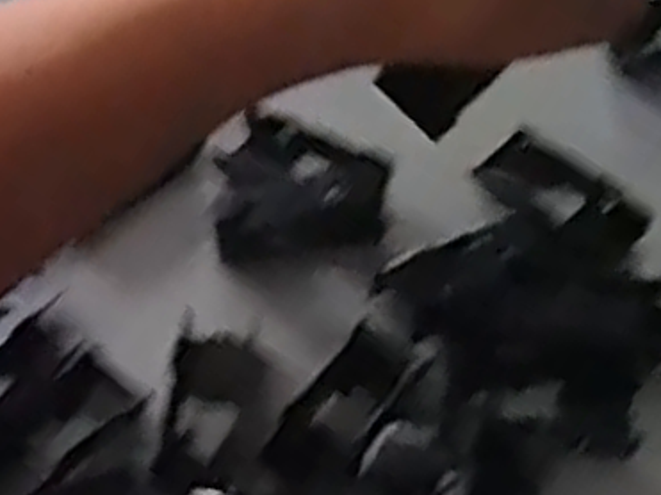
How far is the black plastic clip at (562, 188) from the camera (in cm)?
38.9
